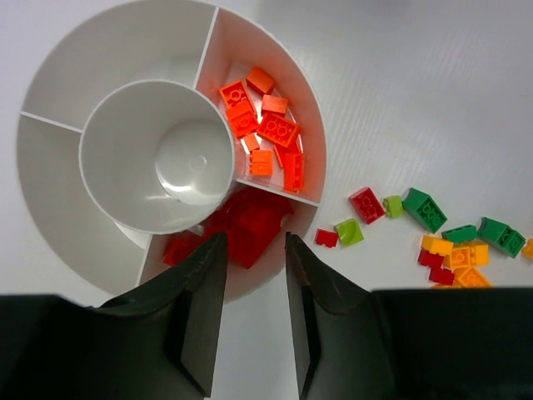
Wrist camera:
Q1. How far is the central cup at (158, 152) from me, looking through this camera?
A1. 21.4 centimeters.

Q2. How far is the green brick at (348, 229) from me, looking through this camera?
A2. 24.5 centimeters.

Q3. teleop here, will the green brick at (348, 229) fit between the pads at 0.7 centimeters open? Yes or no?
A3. No.

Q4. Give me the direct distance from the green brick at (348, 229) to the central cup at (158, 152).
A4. 14.6 centimeters.

